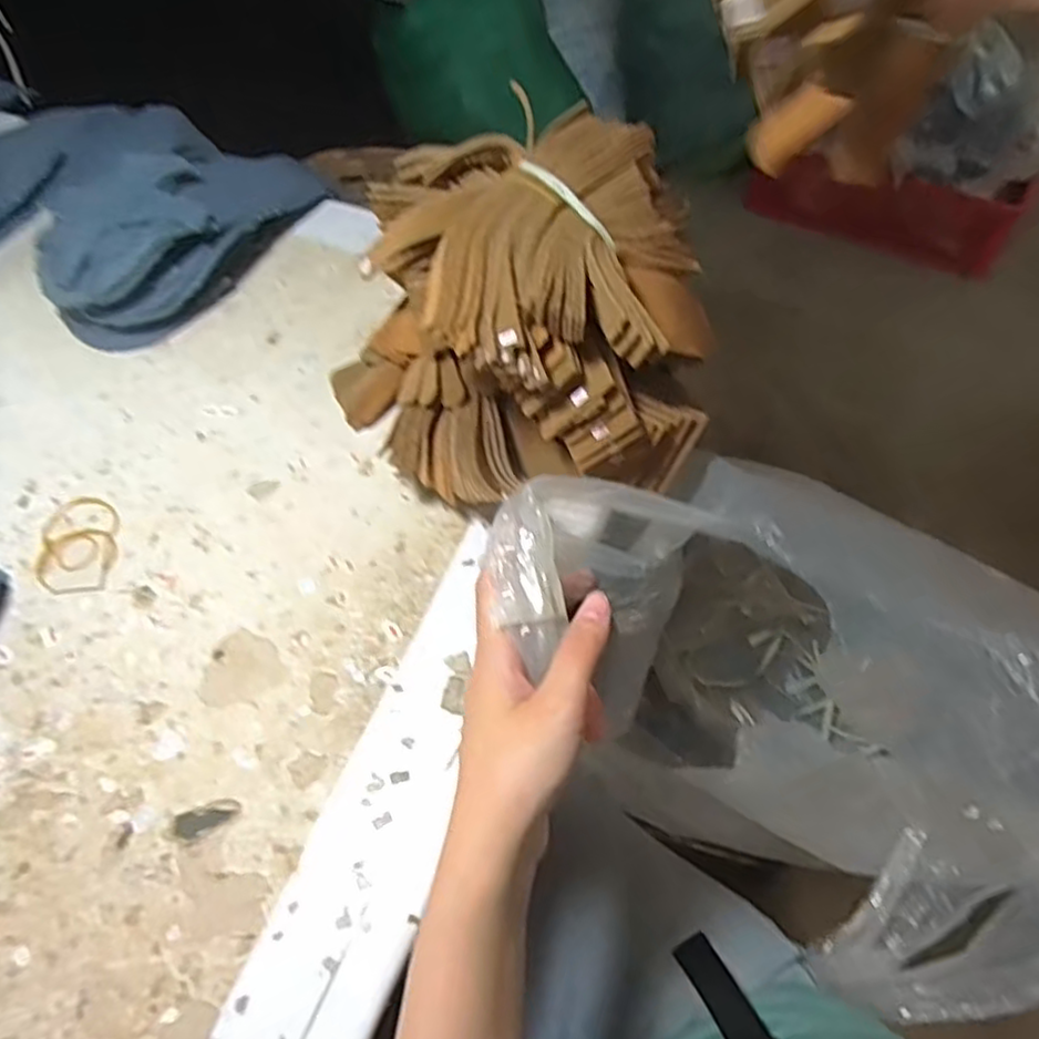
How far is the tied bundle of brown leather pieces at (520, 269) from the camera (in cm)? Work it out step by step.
Opposite edges: (515, 82), (515, 488)
True size ≈ 22.9 cm
Size in pixels = 488 - 82 = 406 px
Focal length ≈ 750 px
Distance from the camera = focal length · true size / size in pixels = 750 · 22.9 / 406 = 42.3 cm
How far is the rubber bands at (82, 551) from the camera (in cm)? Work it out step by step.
Opposite edges: (78, 497), (78, 594)
True size ≈ 5.5 cm
Size in pixels = 594 - 497 = 97 px
Distance from the camera = focal length · true size / size in pixels = 750 · 5.5 / 97 = 42.5 cm
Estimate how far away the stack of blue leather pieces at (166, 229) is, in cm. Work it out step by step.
Opposite edges: (81, 342), (278, 154)
True size ≈ 19.0 cm
Size in pixels = √((278 - 81)² + (342 - 154)²) = 272 px
Distance from the camera = focal length · true size / size in pixels = 750 · 19.0 / 272 = 52.4 cm
